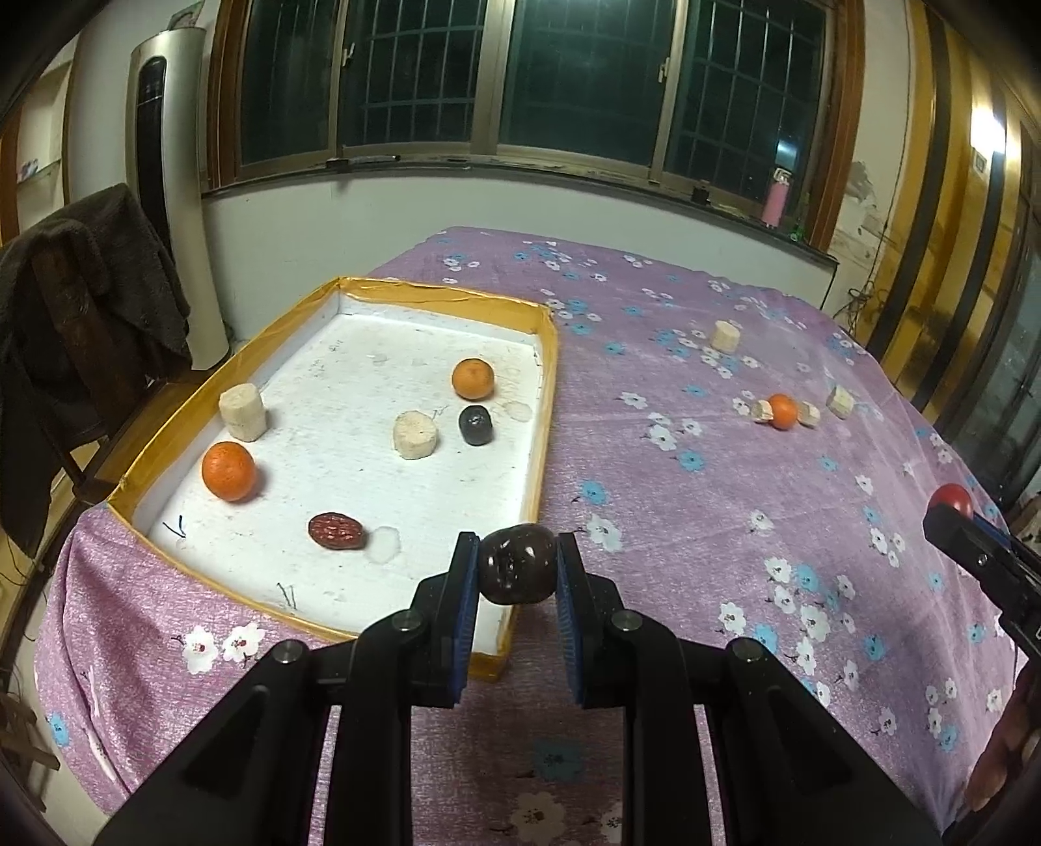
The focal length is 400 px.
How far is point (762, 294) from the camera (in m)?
0.636
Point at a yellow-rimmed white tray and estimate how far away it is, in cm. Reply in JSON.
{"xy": [359, 353], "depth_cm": 32.1}
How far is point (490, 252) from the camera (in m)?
0.560
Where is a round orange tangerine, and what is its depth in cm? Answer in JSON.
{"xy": [229, 468], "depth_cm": 17.9}
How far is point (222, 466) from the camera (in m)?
0.176
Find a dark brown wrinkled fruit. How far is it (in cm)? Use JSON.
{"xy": [518, 556], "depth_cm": 10.8}
